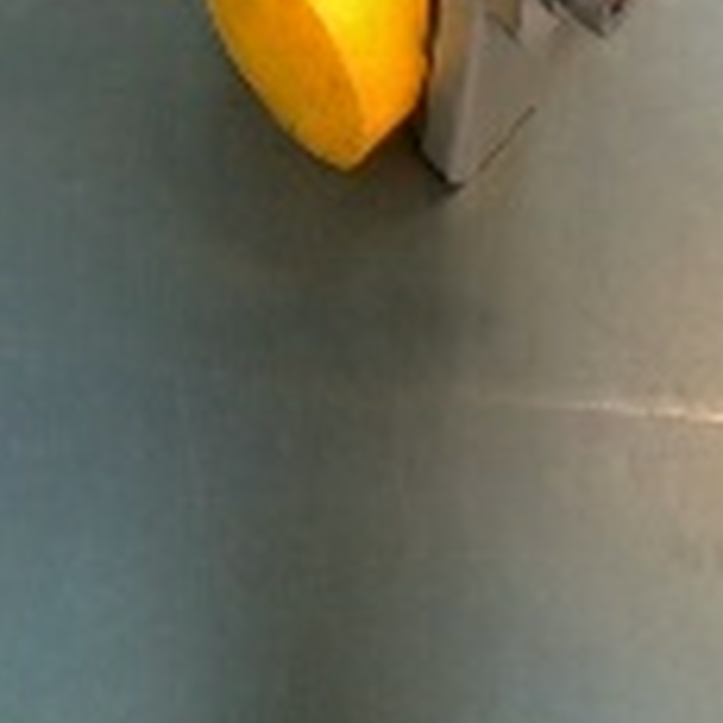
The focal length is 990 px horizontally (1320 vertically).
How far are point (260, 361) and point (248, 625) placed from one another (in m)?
0.03

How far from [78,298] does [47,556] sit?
0.03 meters

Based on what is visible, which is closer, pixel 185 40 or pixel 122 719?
pixel 122 719

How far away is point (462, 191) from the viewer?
139 millimetres

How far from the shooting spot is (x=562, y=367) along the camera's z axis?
129 millimetres

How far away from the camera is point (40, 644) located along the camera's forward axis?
0.11 meters

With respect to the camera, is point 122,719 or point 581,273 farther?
point 581,273

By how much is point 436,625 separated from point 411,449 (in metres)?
0.02

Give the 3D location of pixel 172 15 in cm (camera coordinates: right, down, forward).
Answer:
(-2.9, -4.1, 15.0)

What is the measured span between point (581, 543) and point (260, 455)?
0.04m

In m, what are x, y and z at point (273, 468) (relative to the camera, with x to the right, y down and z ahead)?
(-0.011, 0.009, 0.120)

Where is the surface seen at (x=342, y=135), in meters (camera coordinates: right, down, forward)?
(-0.003, -0.023, 0.130)

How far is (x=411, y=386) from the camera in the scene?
0.414 feet

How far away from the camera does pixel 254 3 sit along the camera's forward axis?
0.13m

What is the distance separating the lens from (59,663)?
0.11 metres

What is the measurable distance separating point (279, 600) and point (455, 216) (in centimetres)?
4.8

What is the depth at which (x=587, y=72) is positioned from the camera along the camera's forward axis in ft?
0.49

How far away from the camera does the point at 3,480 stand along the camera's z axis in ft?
0.39

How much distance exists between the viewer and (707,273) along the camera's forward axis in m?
0.14
